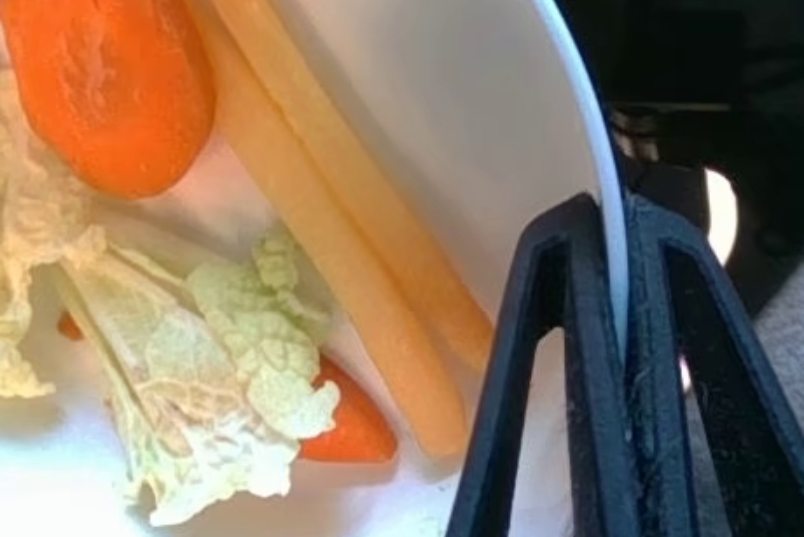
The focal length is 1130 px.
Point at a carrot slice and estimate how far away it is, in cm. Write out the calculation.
Location: (93, 13)
Edges: (20, 96), (198, 37)
Size in the image = √((198 − 20)² + (96 − 37)²) = 188 px
True size ≈ 2.6 cm
Distance from the camera = focal length × true size ÷ size in the image = 1130 × 2.6 ÷ 188 = 15.6 cm
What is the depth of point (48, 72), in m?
0.152
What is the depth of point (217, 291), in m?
0.162
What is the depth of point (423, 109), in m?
0.152
